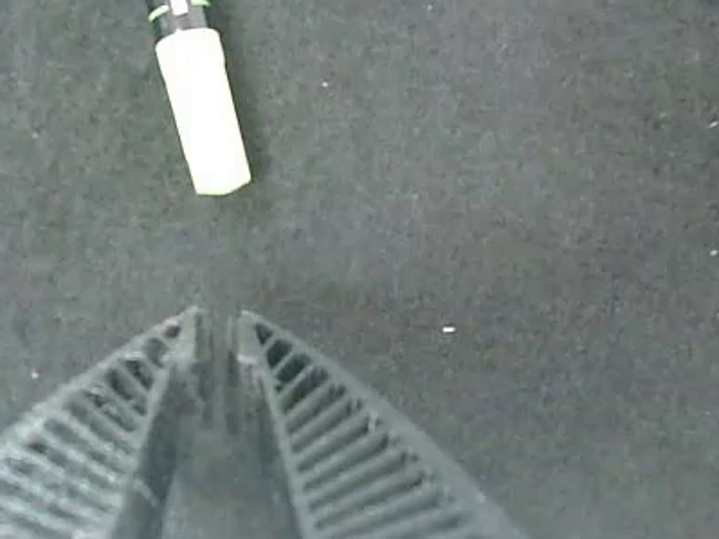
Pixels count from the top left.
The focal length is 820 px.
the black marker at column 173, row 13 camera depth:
13.0 cm
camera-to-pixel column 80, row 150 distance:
13.6 cm
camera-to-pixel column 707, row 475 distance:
15.1 cm
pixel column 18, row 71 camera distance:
13.4 cm
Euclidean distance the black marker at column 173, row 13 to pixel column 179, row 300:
4.8 cm
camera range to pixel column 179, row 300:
13.9 cm
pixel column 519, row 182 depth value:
14.7 cm
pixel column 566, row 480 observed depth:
14.8 cm
